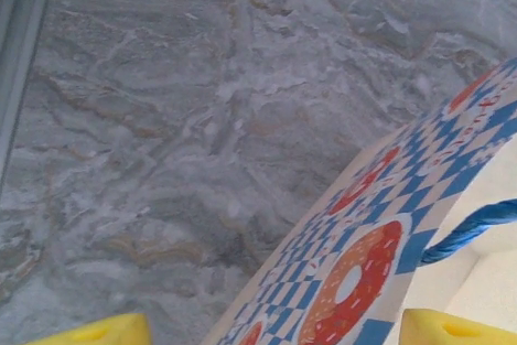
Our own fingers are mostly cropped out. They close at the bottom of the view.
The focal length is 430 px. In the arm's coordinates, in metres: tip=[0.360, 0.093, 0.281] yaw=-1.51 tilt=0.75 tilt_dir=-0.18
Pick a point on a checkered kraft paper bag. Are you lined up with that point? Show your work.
Checkered kraft paper bag: at (299, 337)
Going straight down, the gripper lands at: (198, 307)
Error right in the picture: about 0.017 m
Error up in the picture: about -0.004 m
Picture right, in the arm's axes = (cos(yaw), sin(yaw)) = (cos(-1.51), sin(-1.51)) = (0.061, -0.998)
Picture up, in the arm's axes = (-sin(yaw), cos(yaw)) = (0.998, 0.061)
Move = error right * picture right + error up * picture up = 0.017 * (0.061, -0.998) + (-0.004) * (0.998, 0.061) = (-0.003, -0.017) m
New position = tip + move = (0.360, 0.093) + (-0.003, -0.017) = (0.357, 0.076) m
Length of the move = sqrt((-0.003)^2 + (-0.017)^2) = 0.017 m
Lined up (within 0.02 m)? 0.017 < 0.02, so yes
